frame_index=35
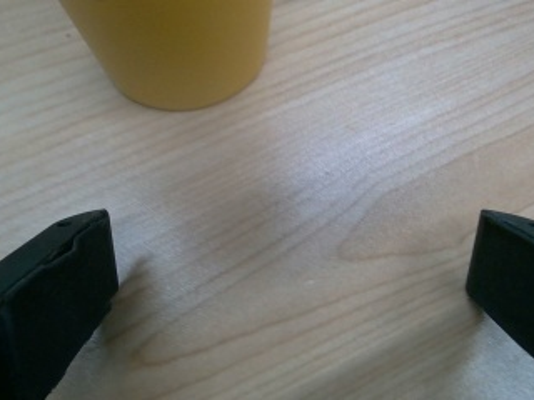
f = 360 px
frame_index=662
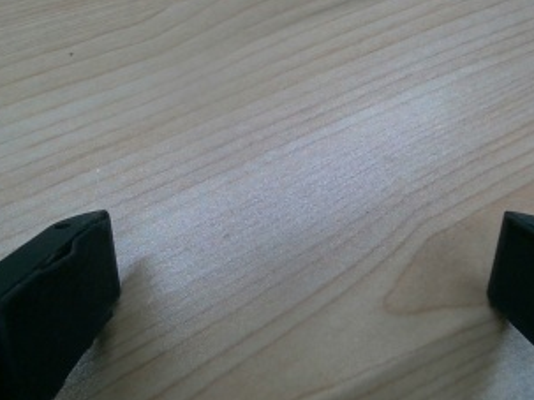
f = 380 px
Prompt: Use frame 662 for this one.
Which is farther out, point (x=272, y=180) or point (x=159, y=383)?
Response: Point (x=272, y=180)

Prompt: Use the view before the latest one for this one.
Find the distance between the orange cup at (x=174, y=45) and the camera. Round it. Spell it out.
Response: Ten centimetres

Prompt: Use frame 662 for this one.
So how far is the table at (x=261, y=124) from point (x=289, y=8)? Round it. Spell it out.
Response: Six centimetres

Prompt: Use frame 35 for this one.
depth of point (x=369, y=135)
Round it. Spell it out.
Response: Twelve centimetres

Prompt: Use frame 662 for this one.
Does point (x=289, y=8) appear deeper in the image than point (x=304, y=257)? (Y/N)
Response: Y

